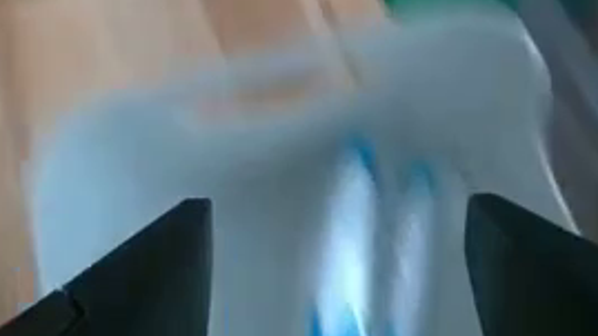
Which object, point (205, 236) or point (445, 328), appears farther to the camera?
point (445, 328)

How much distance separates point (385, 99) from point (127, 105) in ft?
0.26

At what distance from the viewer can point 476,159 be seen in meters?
0.24

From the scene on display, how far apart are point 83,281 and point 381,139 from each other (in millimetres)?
173

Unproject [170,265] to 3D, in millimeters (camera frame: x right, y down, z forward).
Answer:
(-14, 11, 81)

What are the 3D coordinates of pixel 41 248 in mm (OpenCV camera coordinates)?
(-60, 18, 168)

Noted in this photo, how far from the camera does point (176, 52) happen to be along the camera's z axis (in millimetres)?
275

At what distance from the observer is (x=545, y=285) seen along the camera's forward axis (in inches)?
3.23

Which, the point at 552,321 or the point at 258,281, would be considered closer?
the point at 552,321

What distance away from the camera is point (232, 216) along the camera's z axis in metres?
0.25

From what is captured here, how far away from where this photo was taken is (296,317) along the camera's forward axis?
24.1 centimetres

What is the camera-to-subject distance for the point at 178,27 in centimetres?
27.8

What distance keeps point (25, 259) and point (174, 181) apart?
0.06m

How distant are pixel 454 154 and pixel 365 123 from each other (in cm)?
3.7

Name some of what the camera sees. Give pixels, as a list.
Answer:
- clear bin (223, 143)

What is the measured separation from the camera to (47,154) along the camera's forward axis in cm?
17.5

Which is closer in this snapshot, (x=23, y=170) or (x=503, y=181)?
(x=503, y=181)

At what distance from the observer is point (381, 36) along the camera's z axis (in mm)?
191
